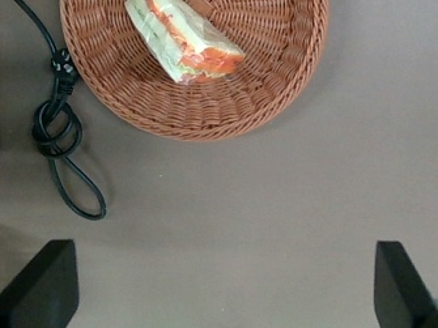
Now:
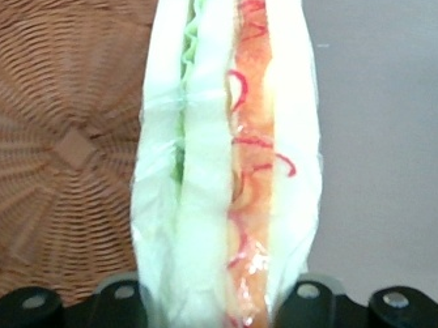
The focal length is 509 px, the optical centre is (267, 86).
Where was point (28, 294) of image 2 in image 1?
on the gripper
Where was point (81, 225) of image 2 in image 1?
hidden
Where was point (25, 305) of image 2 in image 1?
on the gripper
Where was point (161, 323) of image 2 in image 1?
moved
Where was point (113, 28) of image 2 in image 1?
out of view
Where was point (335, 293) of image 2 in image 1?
on the gripper
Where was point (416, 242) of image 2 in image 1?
[416, 59]
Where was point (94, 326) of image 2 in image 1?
on the gripper
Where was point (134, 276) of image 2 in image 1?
on the gripper
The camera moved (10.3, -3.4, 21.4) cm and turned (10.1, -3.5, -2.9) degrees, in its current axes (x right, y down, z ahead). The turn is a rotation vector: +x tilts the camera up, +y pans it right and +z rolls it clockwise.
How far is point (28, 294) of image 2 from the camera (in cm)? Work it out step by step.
In image 1: it moves with the camera, so can't triangulate
Depth by eye ≈ 11.3 cm
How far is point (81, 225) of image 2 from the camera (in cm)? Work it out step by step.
In image 1: hidden, so can't triangulate
Depth by eye ≈ 39.2 cm
